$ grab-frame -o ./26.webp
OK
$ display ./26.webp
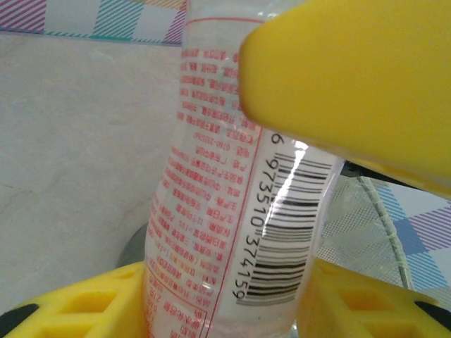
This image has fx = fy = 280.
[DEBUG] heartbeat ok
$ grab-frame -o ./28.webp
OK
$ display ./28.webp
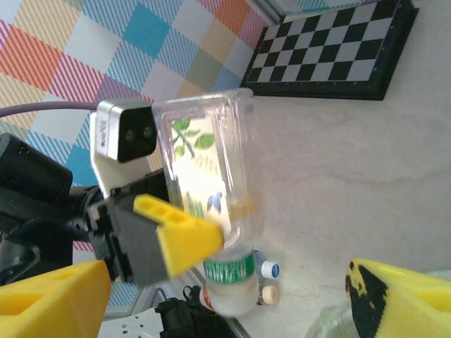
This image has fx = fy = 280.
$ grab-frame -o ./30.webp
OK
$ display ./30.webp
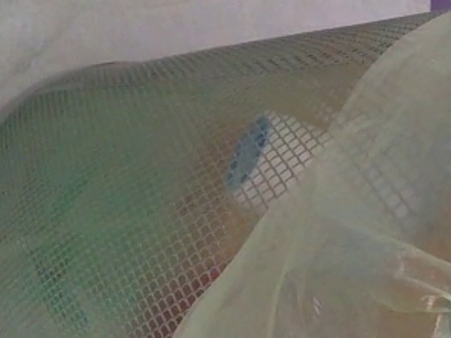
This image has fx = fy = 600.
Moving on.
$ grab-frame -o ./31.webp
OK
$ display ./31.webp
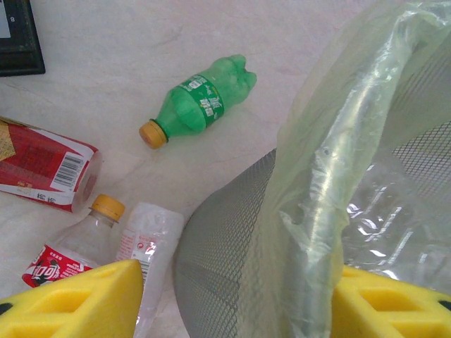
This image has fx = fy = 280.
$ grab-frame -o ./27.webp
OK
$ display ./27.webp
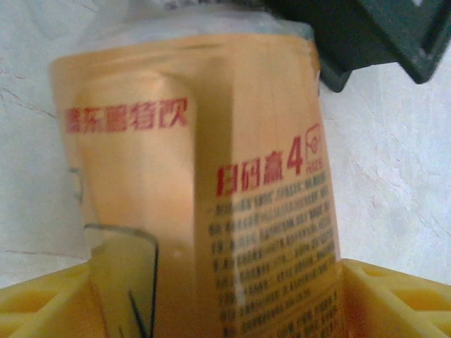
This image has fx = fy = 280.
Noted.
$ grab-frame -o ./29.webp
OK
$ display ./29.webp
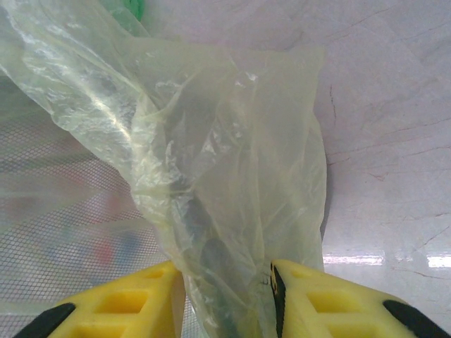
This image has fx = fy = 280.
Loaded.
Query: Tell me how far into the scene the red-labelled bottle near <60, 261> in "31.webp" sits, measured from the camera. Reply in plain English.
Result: Along the camera's viewing axis, the red-labelled bottle near <60, 261> in "31.webp" is 229 millimetres out.
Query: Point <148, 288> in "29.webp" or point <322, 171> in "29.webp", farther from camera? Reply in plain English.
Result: Ranking point <148, 288> in "29.webp" and point <322, 171> in "29.webp" by depth, the farther comes out as point <322, 171> in "29.webp".
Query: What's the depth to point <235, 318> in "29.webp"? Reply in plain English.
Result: Point <235, 318> in "29.webp" has a depth from the camera of 80 millimetres.
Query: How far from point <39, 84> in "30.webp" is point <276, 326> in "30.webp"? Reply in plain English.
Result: The distance separating point <276, 326> in "30.webp" and point <39, 84> in "30.webp" is roughly 262 millimetres.
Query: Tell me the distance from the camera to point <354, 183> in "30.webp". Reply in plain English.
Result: The z-distance from the camera to point <354, 183> in "30.webp" is 116 millimetres.
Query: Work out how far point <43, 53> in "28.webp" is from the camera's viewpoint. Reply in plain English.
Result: The scene depth at point <43, 53> in "28.webp" is 537 millimetres.
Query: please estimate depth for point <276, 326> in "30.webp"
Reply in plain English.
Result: As far as I can tell, point <276, 326> in "30.webp" is 113 millimetres from the camera.
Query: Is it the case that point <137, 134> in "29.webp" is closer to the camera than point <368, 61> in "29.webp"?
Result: yes
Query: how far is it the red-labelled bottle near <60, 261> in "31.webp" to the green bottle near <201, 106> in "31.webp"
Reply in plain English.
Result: Straight-line distance, the red-labelled bottle near <60, 261> in "31.webp" to the green bottle near <201, 106> in "31.webp": 201 millimetres.
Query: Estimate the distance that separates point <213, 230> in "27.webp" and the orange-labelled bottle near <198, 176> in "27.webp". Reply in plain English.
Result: The estimated distance from the orange-labelled bottle near <198, 176> in "27.webp" to point <213, 230> in "27.webp" is 12 millimetres.
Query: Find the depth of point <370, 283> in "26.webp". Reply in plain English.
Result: Point <370, 283> in "26.webp" is at a depth of 71 millimetres.
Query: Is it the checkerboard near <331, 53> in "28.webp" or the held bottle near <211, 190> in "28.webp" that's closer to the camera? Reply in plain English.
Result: Of the checkerboard near <331, 53> in "28.webp" and the held bottle near <211, 190> in "28.webp", the lower depth value goes to the held bottle.
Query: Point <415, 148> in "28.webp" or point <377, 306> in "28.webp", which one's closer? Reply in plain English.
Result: Measured from the camera, the closer of point <377, 306> in "28.webp" and point <415, 148> in "28.webp" is point <377, 306> in "28.webp".
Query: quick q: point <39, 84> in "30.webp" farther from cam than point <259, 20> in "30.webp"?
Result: no
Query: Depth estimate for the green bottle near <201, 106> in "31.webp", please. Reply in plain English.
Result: The range from the camera to the green bottle near <201, 106> in "31.webp" is 308 millimetres.
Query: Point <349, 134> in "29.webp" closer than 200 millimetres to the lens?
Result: no
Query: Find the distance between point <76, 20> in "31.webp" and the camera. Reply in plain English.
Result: Looking through the camera, point <76, 20> in "31.webp" is about 345 millimetres away.
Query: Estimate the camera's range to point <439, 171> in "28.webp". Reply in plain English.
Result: The scene depth at point <439, 171> in "28.webp" is 398 millimetres.
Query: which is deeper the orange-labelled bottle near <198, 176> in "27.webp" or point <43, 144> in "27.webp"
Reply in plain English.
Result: Of the orange-labelled bottle near <198, 176> in "27.webp" and point <43, 144> in "27.webp", the more distant from the viewpoint is point <43, 144> in "27.webp".
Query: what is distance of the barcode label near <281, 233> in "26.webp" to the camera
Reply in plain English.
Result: Relative to the camera, the barcode label near <281, 233> in "26.webp" sits at a depth of 66 millimetres.
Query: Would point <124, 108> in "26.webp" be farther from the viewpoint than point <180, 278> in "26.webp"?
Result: yes
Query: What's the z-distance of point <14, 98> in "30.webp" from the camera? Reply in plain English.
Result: Point <14, 98> in "30.webp" appears at a camera distance of 329 millimetres.
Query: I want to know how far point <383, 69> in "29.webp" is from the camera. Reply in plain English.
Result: Point <383, 69> in "29.webp" has a depth from the camera of 274 millimetres.
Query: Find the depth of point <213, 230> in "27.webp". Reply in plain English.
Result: Looking through the camera, point <213, 230> in "27.webp" is about 59 millimetres away.
